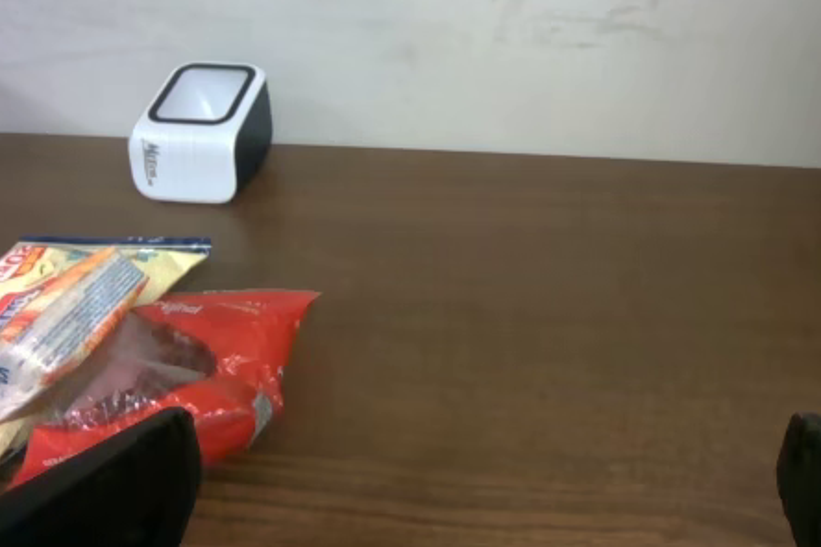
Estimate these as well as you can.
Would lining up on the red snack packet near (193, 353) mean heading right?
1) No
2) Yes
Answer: 1)
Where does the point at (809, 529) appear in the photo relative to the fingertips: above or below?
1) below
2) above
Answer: 1)
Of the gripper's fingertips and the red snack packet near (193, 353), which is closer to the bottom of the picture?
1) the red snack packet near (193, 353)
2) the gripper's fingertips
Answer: 2)
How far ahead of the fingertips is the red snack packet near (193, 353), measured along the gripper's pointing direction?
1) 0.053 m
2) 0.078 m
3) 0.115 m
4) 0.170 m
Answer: 4)
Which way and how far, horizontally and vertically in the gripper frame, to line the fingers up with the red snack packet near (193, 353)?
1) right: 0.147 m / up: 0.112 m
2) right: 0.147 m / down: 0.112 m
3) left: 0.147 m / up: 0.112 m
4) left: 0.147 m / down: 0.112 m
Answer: 4)
